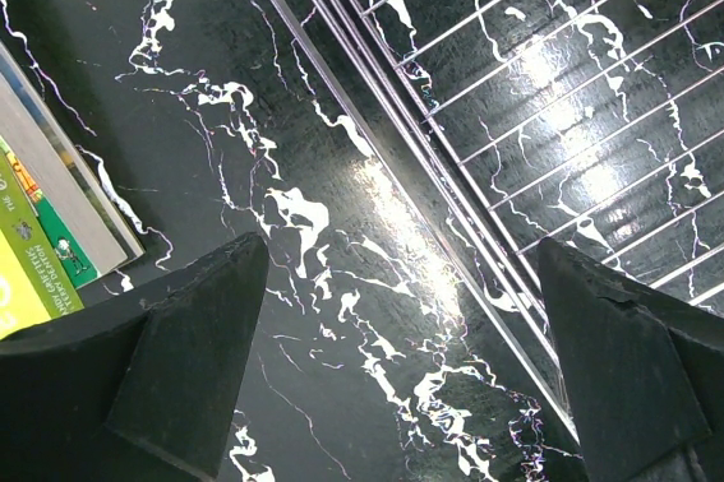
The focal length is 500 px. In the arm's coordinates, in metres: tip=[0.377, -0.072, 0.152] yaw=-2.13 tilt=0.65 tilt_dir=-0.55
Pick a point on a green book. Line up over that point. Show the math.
Green book: pixel (21, 227)
Going straight down, the gripper lands at: (409, 162)
Offset right in the picture ≈ -0.194 m
Offset up in the picture ≈ -0.027 m
Picture right, in the arm's axes = (cos(yaw), sin(yaw)) = (cos(-2.13), sin(-2.13)) = (-0.531, -0.848)
Picture up, in the arm's axes = (-sin(yaw), cos(yaw)) = (0.848, -0.531)
Move = offset right × picture right + offset up × picture up = -0.194 × (-0.531, -0.848) + (-0.027) × (0.848, -0.531) = (0.080, 0.179) m
Goal = tip + move = (0.377, -0.072) + (0.080, 0.179) = (0.457, 0.107) m
Distance to move = √(0.080² + 0.179²) = 0.196 m
Lined up already (within 0.02 m)? 0.196 ≥ 0.02, so no
